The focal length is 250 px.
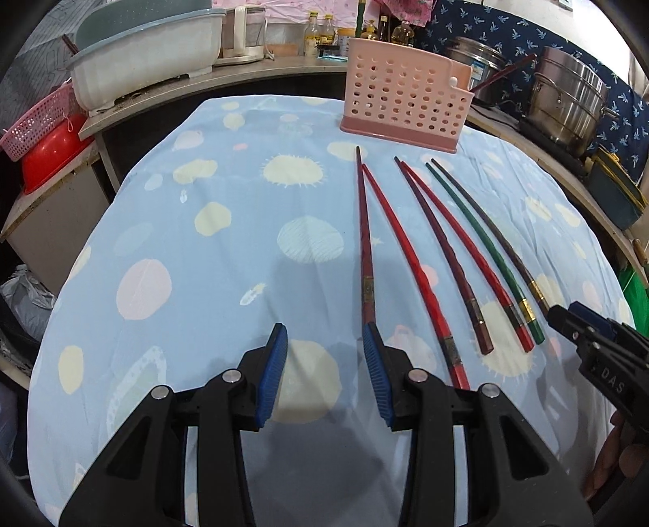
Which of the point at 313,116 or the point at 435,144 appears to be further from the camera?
the point at 313,116

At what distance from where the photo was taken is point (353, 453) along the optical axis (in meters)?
0.09

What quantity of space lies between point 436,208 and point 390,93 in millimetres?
185

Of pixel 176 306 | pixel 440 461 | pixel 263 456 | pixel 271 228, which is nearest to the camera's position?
pixel 440 461

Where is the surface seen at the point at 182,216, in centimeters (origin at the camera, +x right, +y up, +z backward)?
(-12.1, 4.0, -18.6)

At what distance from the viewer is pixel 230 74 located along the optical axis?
0.41m

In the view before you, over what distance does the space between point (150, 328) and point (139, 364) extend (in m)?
0.03

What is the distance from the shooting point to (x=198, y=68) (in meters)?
0.42

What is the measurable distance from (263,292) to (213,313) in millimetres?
34

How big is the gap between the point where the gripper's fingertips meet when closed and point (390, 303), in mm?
49

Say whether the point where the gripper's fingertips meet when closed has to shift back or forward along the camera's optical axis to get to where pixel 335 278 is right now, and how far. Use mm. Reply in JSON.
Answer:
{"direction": "forward", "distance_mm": 32}

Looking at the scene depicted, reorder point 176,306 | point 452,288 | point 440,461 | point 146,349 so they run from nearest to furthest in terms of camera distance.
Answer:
1. point 440,461
2. point 146,349
3. point 176,306
4. point 452,288

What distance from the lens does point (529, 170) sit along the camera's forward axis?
33.8cm

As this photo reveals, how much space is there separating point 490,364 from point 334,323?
0.11 m

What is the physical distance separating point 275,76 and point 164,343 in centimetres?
61.7

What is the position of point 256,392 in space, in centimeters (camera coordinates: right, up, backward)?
(-2.3, -4.3, -7.3)

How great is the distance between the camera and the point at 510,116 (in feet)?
2.47

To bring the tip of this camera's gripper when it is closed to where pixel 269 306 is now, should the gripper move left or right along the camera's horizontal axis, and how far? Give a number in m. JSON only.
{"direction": "left", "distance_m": 0.033}

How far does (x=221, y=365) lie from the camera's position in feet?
0.38

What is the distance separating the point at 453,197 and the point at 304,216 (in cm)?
16.4

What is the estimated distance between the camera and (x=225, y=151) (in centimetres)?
26.3

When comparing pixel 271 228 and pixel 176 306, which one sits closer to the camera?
pixel 176 306

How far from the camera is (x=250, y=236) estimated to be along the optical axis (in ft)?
0.59

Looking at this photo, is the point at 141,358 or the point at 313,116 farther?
the point at 313,116

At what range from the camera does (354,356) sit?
0.13 meters

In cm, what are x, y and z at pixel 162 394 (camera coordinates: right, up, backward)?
(-5.4, -4.4, -6.2)

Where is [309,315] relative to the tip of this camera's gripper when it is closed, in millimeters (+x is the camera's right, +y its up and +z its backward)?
(-9, 5, -13)
